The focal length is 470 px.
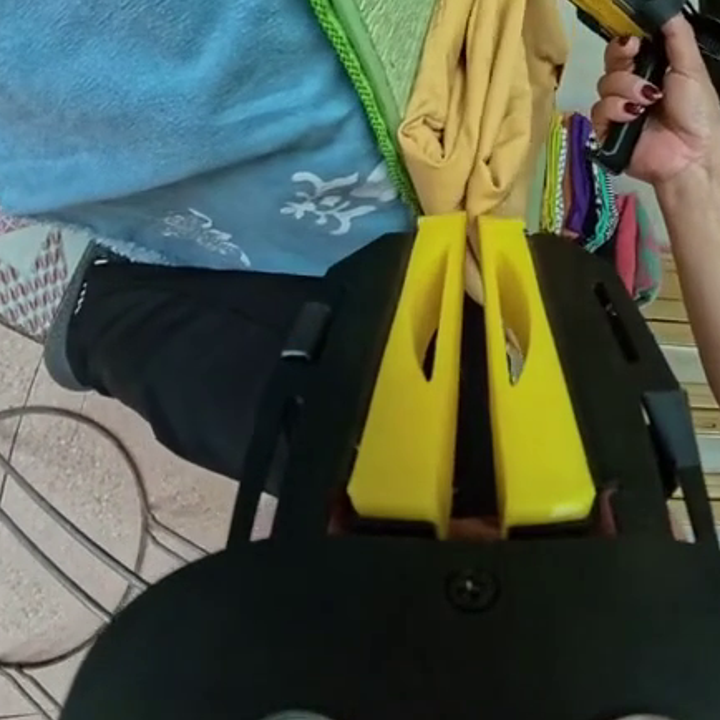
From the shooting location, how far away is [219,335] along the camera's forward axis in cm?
26.0

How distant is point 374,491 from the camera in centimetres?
7.1

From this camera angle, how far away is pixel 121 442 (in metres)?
0.597

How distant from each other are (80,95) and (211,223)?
0.346 ft

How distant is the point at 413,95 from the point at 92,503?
63.0 cm

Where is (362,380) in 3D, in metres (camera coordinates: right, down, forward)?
(0.000, 0.004, 0.084)

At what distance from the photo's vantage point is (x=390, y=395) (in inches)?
3.20

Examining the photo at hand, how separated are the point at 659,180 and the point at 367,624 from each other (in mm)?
309

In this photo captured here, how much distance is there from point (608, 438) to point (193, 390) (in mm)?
239

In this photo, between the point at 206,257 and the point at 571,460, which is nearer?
the point at 571,460

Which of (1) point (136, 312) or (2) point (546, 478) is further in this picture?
(1) point (136, 312)

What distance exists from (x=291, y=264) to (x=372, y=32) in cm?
14.3

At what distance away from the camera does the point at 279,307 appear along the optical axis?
251 mm

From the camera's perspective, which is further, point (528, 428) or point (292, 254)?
point (292, 254)

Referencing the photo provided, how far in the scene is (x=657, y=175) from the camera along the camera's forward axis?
9.58 inches

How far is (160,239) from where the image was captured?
27.9 centimetres

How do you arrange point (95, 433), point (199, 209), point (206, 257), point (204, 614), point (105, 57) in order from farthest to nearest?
1. point (95, 433)
2. point (206, 257)
3. point (199, 209)
4. point (105, 57)
5. point (204, 614)

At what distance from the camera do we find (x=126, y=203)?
0.689ft

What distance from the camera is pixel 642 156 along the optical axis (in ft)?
0.798

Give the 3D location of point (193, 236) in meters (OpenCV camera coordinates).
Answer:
(-0.097, -0.065, 0.256)

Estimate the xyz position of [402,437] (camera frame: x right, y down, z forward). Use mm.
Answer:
(6, 12, 76)

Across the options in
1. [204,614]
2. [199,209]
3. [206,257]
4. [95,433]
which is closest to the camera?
[204,614]

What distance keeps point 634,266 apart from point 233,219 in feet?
3.947
